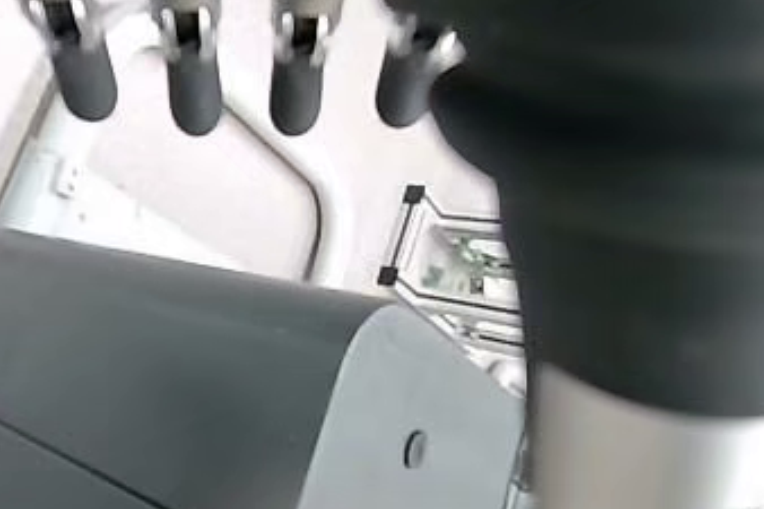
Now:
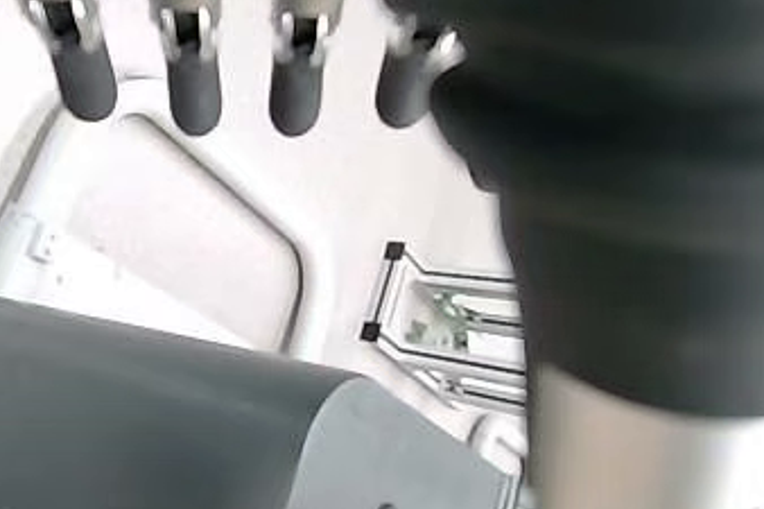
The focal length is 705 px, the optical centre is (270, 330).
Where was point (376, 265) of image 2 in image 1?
[394, 209]
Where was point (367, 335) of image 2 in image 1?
[384, 280]
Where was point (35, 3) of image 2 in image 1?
on the gripper
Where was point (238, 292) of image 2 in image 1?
[258, 232]
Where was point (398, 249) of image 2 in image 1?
[418, 193]
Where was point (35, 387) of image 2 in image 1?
[64, 318]
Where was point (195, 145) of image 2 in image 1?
hidden
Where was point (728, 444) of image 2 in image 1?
on the gripper
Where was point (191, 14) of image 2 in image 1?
on the gripper
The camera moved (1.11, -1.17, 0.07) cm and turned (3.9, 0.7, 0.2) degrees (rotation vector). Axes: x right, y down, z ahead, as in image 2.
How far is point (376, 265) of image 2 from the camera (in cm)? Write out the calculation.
In image 1: (394, 209)
Lens distortion: small
With the camera's turn undone = (394, 209) rotated by (-3.9, -0.7, -0.2) degrees = (384, 258)
Parallax in x = 384 - 376 = 8 px, too small to triangulate
Depth by eye ≈ 116.0 cm
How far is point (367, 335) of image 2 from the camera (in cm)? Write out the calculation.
In image 1: (384, 280)
Lens distortion: small
With the camera's turn undone = (384, 280) rotated by (-3.9, -0.7, -0.2) degrees = (375, 328)
Parallax in x = 375 - 367 = 8 px, too small to triangulate
Depth by eye ≈ 115.2 cm
